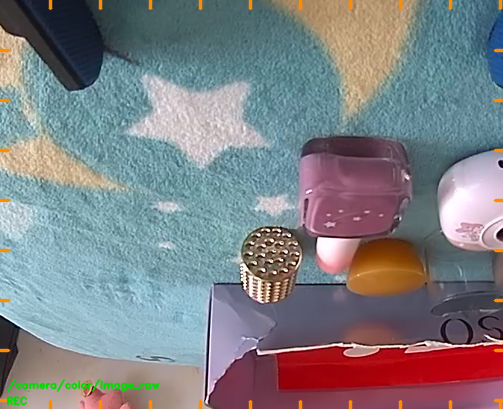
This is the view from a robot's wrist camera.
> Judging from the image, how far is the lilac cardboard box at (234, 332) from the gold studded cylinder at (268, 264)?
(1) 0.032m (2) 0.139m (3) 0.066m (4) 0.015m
(3) 0.066m
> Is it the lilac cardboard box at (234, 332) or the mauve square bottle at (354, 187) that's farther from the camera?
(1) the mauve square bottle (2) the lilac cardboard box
(2) the lilac cardboard box
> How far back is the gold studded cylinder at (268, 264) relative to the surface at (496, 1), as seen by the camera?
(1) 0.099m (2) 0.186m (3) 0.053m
(1) 0.099m
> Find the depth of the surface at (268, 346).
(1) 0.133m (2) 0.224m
(2) 0.224m
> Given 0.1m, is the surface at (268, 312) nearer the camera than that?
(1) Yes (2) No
(2) No
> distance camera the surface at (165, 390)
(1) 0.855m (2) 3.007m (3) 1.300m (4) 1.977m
(3) 1.300m
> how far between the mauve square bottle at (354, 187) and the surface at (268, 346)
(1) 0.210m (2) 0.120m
(2) 0.120m
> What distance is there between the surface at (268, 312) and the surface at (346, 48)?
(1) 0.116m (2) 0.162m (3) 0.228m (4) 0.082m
(2) 0.162m
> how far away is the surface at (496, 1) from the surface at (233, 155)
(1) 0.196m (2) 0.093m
(2) 0.093m
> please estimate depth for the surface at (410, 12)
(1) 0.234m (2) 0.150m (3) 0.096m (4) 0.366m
(3) 0.096m
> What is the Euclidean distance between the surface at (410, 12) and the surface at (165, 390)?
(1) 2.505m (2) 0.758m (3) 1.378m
(3) 1.378m
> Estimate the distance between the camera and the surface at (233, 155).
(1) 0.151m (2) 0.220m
(1) 0.151m
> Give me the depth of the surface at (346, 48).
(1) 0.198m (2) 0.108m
(2) 0.108m
